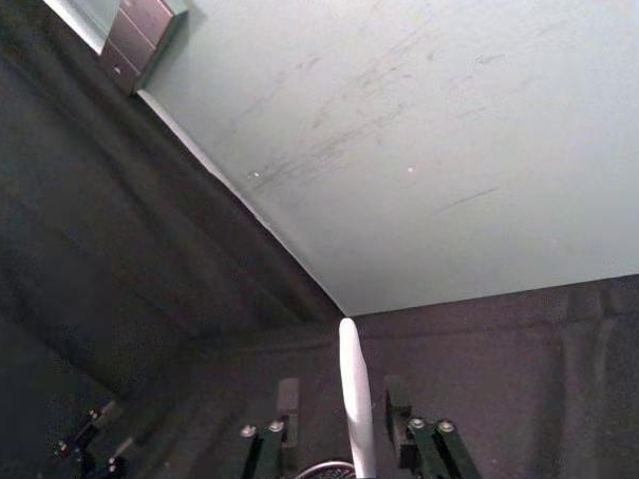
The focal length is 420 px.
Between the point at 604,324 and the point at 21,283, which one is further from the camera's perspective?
the point at 21,283

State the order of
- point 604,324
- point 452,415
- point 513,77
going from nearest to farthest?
point 604,324, point 452,415, point 513,77

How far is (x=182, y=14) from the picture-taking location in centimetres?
68.0

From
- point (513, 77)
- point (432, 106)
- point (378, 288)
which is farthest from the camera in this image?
point (378, 288)

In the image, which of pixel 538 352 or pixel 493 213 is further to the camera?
pixel 493 213

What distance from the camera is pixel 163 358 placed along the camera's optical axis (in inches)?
33.18

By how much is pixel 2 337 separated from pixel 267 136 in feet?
1.993

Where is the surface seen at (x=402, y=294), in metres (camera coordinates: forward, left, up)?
(0.951, -0.190, -0.126)

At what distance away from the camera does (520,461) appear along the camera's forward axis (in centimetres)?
28.1

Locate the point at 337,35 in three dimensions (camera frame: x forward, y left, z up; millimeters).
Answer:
(600, -26, 296)

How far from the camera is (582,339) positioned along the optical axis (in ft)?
1.031

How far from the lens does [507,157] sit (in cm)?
61.5

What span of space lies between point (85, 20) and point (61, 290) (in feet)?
1.706

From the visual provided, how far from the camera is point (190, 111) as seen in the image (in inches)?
33.31

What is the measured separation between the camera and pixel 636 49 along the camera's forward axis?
18.18 inches

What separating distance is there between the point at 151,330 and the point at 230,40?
23.36 inches

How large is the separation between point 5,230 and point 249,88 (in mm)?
517

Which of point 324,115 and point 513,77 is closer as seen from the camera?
point 513,77

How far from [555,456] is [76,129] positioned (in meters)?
0.898

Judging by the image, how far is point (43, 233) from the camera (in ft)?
2.549

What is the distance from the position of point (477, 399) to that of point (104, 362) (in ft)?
2.464

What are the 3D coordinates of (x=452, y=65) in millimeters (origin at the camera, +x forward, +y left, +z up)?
(559, -179, 234)

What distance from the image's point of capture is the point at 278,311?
1.011 metres
